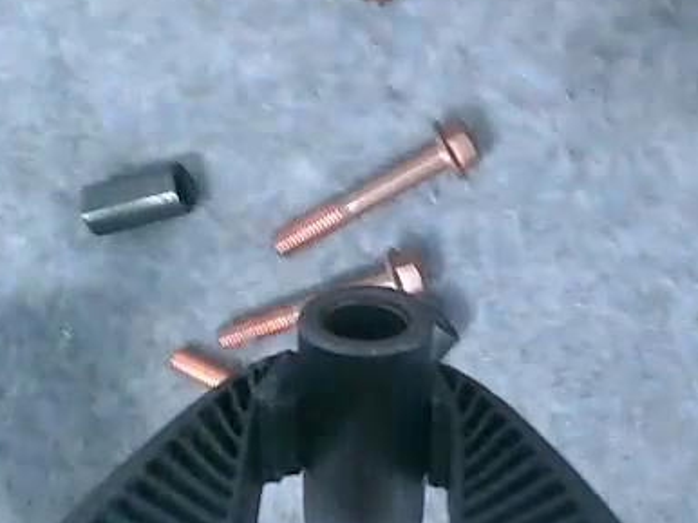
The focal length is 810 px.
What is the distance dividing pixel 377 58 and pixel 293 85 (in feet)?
0.10

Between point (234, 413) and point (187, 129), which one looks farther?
point (187, 129)

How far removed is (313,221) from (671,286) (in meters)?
0.12

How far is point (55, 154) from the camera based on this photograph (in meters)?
0.30

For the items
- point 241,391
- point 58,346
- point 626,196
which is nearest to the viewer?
point 241,391

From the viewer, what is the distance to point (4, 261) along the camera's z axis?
304 mm

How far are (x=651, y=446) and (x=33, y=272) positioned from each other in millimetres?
221

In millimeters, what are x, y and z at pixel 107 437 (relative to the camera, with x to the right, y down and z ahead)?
(-86, 62, 300)

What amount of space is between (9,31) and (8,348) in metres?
0.11

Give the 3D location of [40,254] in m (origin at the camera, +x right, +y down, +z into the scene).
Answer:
(-0.109, -0.003, 0.300)

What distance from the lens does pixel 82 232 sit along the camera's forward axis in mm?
296

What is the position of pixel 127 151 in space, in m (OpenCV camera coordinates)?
(-0.077, -0.038, 0.290)

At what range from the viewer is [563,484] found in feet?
0.32

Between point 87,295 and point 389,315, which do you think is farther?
point 87,295

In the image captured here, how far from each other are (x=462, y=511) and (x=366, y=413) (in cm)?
2.3

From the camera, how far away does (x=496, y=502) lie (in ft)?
0.32

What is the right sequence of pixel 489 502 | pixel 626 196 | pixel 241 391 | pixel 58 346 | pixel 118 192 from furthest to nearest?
pixel 58 346 → pixel 118 192 → pixel 626 196 → pixel 241 391 → pixel 489 502

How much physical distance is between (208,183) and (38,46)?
78 millimetres

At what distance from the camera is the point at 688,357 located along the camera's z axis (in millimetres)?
252

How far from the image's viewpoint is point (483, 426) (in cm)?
11.1

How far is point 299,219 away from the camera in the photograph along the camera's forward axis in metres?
0.27

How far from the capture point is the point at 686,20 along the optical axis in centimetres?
24.4

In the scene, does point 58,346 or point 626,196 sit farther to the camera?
point 58,346
